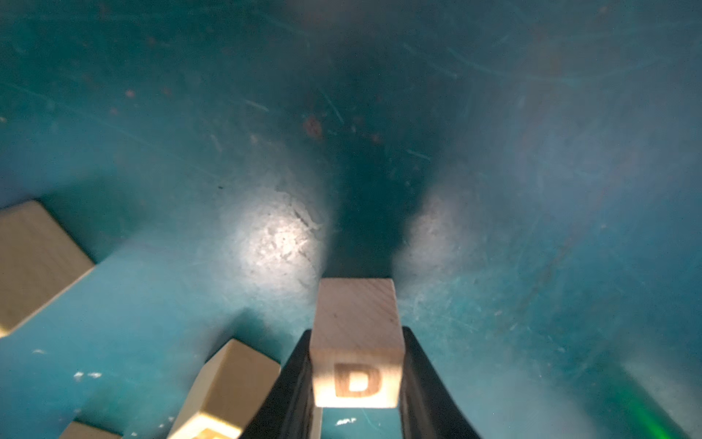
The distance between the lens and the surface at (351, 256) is 0.10 m.
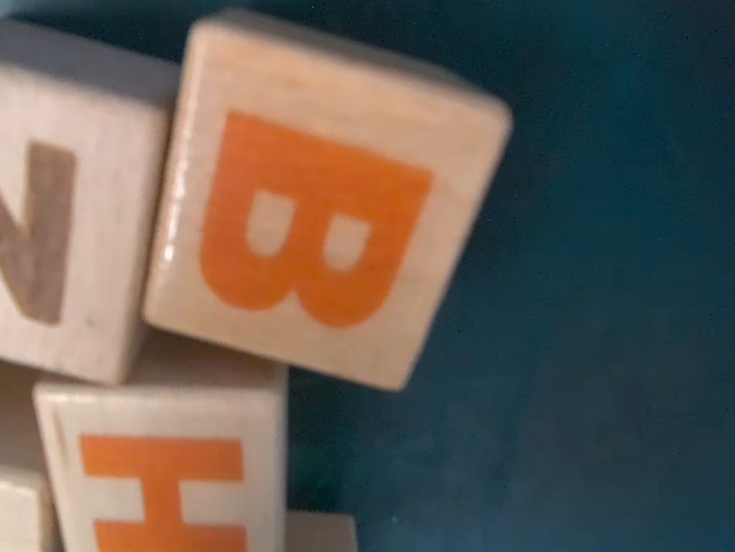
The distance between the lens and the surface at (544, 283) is 0.10 m.
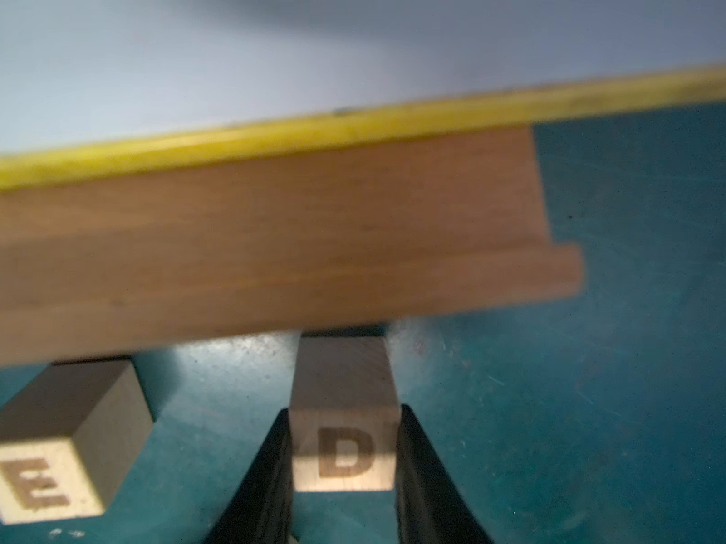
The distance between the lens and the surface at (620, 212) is 0.10 m.
